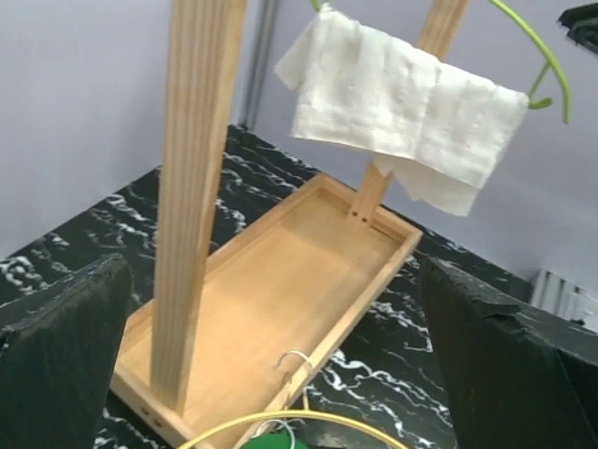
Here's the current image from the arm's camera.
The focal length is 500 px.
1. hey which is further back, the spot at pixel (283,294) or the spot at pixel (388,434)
The spot at pixel (283,294)
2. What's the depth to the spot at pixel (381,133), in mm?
About 726 mm
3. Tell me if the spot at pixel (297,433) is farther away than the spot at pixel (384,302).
Nope
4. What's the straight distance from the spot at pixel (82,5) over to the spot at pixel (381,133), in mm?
About 447 mm
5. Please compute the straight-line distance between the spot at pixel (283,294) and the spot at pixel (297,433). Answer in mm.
About 227 mm
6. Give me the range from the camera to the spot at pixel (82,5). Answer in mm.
About 639 mm
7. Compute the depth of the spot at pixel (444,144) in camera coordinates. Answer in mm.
About 700 mm
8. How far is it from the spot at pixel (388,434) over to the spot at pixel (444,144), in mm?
About 408 mm
